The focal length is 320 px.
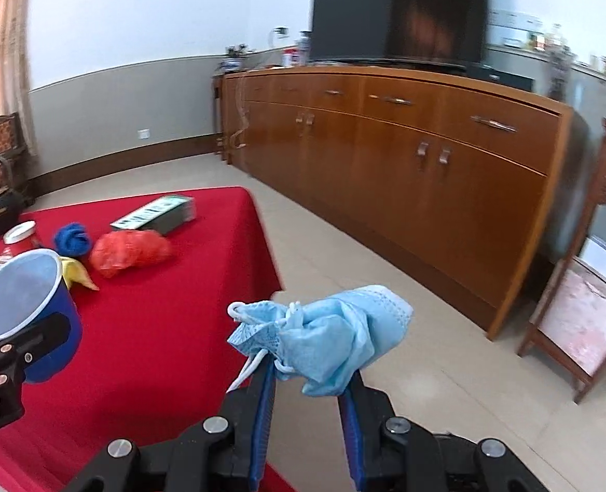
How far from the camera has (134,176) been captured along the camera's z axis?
7.845ft

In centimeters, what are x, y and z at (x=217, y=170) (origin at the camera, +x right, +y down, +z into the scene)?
(-66.7, -60.7, 240.3)

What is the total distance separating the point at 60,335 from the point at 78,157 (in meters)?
2.944

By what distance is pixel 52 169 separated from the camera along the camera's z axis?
2129 millimetres

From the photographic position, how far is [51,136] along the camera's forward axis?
2.007 metres

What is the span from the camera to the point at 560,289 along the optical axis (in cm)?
70.3

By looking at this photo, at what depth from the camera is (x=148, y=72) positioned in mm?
2258

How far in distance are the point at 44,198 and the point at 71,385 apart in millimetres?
2841

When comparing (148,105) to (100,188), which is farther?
(148,105)

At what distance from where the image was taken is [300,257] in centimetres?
130.0

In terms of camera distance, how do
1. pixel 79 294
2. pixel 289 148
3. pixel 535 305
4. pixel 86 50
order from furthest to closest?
pixel 86 50 > pixel 289 148 > pixel 535 305 > pixel 79 294

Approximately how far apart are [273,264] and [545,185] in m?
0.756

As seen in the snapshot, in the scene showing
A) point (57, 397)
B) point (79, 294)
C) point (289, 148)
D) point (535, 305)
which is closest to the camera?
point (57, 397)

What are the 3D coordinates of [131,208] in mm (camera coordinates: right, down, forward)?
(-343, -83, 571)

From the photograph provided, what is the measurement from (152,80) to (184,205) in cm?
258.0

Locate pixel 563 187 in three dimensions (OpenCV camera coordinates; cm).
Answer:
(76.9, -20.1, 70.2)

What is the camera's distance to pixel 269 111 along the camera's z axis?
5.862ft

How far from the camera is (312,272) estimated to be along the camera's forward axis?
47.29 inches

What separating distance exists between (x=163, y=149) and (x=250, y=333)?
301.1cm

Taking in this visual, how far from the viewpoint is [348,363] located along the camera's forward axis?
0.329ft

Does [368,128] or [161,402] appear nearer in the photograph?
[161,402]

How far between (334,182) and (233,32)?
2188 mm
